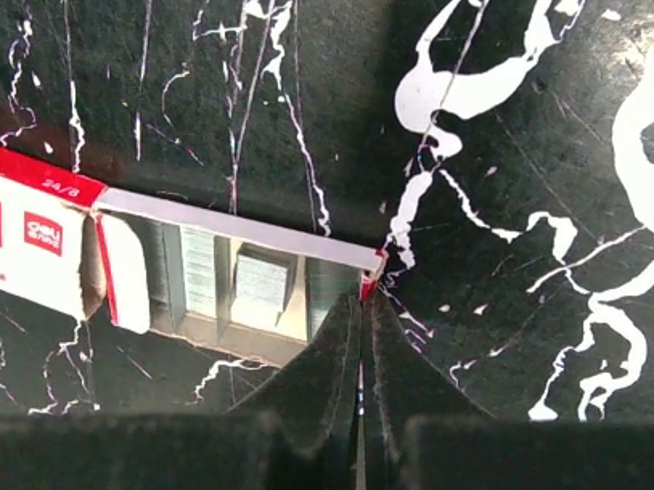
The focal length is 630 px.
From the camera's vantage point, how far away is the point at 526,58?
10.7cm

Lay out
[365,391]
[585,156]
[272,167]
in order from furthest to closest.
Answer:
[272,167] > [585,156] > [365,391]

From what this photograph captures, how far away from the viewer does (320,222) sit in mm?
142

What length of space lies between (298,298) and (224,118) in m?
0.047

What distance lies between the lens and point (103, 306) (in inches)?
7.12

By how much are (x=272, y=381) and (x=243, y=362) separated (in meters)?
0.088

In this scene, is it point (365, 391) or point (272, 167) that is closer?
point (365, 391)

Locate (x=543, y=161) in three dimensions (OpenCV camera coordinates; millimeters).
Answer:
(42, -16, 118)

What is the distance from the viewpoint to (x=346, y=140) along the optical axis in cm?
12.7

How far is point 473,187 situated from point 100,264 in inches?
3.64

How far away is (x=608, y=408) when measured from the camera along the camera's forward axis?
6.13 inches

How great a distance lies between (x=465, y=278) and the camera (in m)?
0.141

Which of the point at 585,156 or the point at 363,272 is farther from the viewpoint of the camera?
the point at 363,272

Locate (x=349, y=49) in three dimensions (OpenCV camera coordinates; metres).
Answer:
(0.004, -0.036, 0.115)

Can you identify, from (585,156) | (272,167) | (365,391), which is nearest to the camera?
(365,391)

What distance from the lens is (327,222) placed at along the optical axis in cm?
14.2

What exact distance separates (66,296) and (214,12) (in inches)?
3.32

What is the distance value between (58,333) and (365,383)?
13.2cm

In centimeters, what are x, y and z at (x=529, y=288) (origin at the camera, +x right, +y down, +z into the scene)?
(4.5, 1.0, 13.9)

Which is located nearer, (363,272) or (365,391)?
(365,391)

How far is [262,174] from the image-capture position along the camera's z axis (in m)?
0.138

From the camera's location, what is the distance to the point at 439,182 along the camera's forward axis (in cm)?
12.8

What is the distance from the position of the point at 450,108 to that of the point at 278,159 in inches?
1.52
